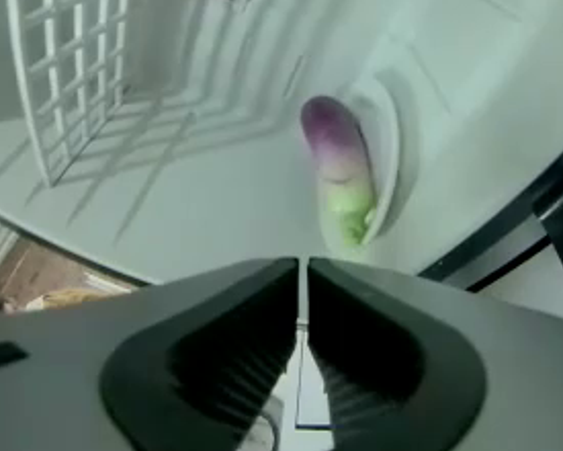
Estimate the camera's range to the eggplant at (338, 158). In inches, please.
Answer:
9.3 inches.
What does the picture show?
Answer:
A gripper's view of a purple and green eggplant-like object on a white dish, near a white rack.
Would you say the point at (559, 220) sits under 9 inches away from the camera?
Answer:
Yes.
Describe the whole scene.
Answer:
A dark gripper points toward a pale surface where a purple, white and green eggplant-like object rests on a white dish. A white rack stands at the upper left and casts striped shadows. Part of a brownish area shows at the lower left.
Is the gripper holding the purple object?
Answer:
No, it isn't.
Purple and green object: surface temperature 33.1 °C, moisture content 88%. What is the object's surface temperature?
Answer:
33.1 °C
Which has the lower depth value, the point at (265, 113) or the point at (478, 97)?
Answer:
The point at (478, 97).
